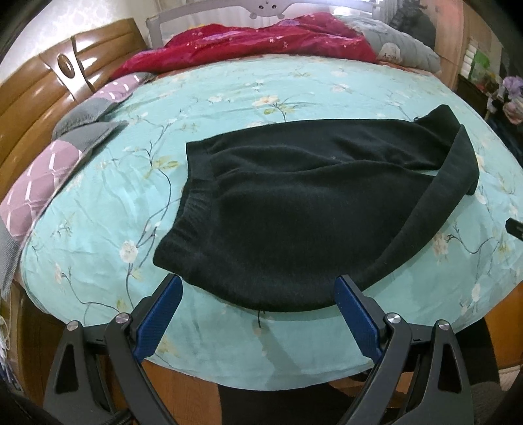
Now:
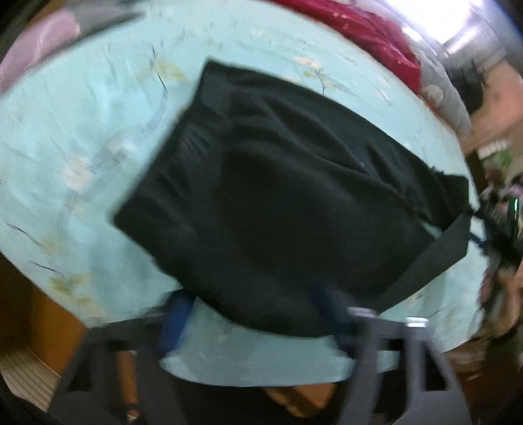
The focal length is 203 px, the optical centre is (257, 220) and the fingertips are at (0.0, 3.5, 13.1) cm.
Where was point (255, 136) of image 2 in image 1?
[233, 183]
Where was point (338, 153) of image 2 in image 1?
[305, 160]
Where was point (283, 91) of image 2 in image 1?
[248, 139]
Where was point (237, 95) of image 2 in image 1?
[214, 160]
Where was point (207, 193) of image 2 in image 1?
[212, 231]
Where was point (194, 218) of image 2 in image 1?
[207, 249]
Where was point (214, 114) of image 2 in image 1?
[203, 181]
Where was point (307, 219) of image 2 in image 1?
[288, 220]
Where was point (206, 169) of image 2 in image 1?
[207, 217]
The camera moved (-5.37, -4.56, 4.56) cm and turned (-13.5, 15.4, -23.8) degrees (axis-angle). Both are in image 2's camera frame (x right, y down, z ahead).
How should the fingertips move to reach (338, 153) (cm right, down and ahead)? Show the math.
Same point in image 1: (305, 160)
Lens distortion: too large to triangulate
Depth by eye ≈ 20.9 cm
Right of the camera ≈ 9.2 cm
Down from the camera ≈ -7.6 cm
From the fingertips = (right, down, depth) - fingertips = (9.2, -7.6, 20.9) - (0.0, 3.5, 13.1) = (9.2, -11.1, 7.8) cm
Is that point where the fingertips would close? no
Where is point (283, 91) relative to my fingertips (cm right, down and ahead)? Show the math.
Same point in image 1: (248, 139)
Lens distortion: significant, but it mostly cancels in the depth
Corrected for the turn = (248, 139) rotated by (13.5, -15.4, 23.8) degrees = (239, 66)
Shift in x = 239 - 283 = -44 px
Pixels from centre = 239 - 257 = -18 px
Depth = (focal length * move right - pixels from centre * move ahead) / shift = (203 * (-5.37) - (-18) * 4.56) / (-44) = (-1090.11 - (-82.08)) / (-44) = -1008.03 / (-44) = 22.9 cm
Right of the camera ≈ 3.4 cm
Down from the camera ≈ -17.1 cm
From the fingertips = (right, down, depth) - fingertips = (3.4, -17.1, 22.9) - (0.0, 3.5, 13.1) = (3.4, -20.6, 9.8) cm
Is that point where the fingertips would close? no
